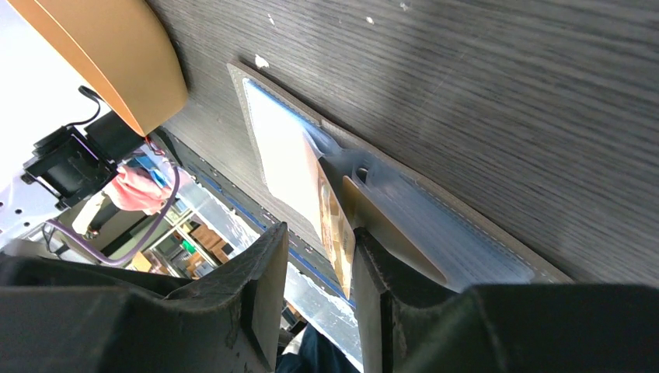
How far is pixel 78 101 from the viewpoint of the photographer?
0.699m

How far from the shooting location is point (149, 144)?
19.10 inches

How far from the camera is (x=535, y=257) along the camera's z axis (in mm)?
100

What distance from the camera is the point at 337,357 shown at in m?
1.179

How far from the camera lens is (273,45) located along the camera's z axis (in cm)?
12.5

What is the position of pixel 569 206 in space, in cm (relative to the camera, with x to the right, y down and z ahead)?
(6.1, 0.4, 8.3)

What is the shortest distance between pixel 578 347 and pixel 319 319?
625 millimetres

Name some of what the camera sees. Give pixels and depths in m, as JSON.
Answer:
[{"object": "orange card", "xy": [336, 221], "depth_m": 0.147}, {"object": "card holder", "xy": [458, 233], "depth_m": 0.111}]

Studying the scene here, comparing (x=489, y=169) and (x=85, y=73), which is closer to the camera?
(x=489, y=169)

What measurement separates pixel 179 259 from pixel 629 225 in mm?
4853

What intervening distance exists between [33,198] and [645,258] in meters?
0.536

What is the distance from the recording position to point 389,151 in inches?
4.73

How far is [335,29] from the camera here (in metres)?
0.097

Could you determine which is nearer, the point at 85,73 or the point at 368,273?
the point at 368,273

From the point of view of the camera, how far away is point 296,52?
0.389 ft

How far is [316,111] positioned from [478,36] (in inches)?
2.98

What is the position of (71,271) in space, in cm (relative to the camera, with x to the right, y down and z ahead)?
(-10.7, 3.4, 14.0)
